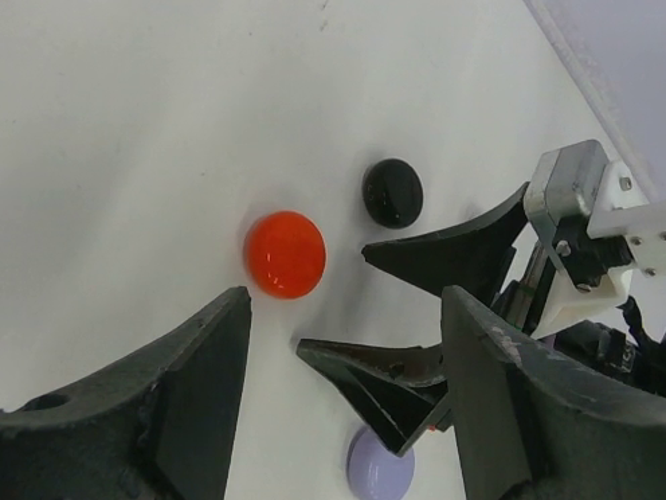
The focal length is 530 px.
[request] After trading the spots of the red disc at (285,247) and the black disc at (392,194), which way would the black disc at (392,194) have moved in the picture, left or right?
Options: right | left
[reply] left
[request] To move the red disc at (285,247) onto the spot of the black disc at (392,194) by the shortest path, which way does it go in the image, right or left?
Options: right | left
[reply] right
